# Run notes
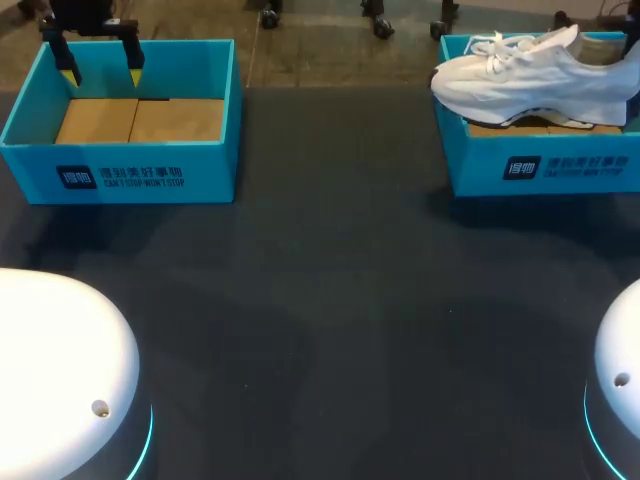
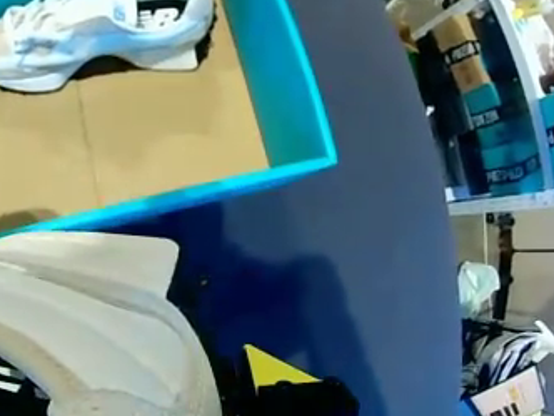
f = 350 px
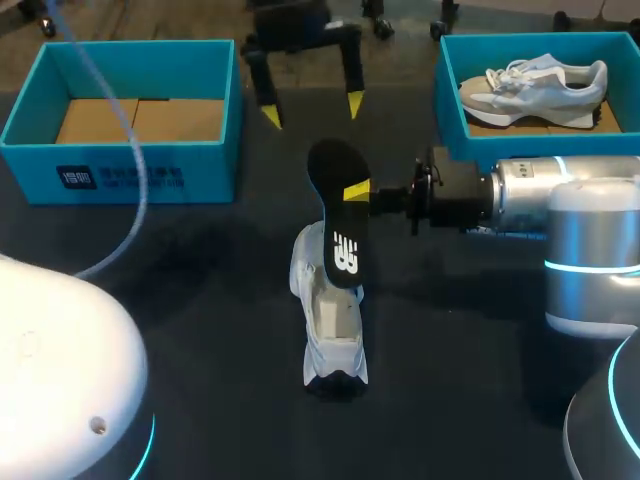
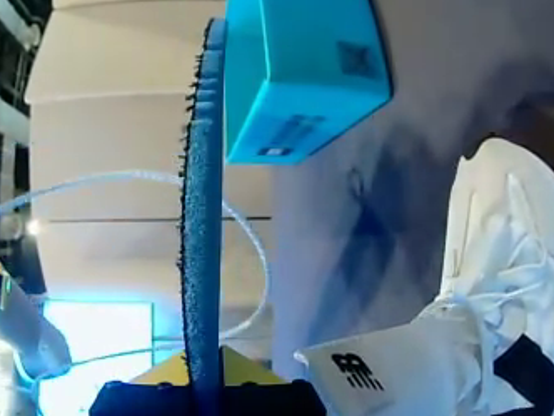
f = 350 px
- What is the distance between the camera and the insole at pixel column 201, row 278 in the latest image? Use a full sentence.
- Measured from the camera, the insole at pixel column 201, row 278 in the latest image is 83 mm away.
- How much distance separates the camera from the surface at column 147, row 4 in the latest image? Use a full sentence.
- The photo places the surface at column 147, row 4 in the latest image at a depth of 1824 mm.
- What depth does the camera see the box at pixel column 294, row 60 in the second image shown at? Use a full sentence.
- The range from the camera to the box at pixel column 294, row 60 in the second image shown is 321 mm.
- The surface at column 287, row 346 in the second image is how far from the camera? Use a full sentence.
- The camera sees the surface at column 287, row 346 in the second image at a depth of 433 mm.
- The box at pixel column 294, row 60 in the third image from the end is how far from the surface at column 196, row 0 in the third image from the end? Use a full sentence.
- Taking depth into account, the surface at column 196, row 0 in the third image from the end and the box at pixel column 294, row 60 in the third image from the end are 114 mm apart.
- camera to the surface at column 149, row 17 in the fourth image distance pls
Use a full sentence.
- The distance from the camera to the surface at column 149, row 17 in the fourth image is 1788 mm.
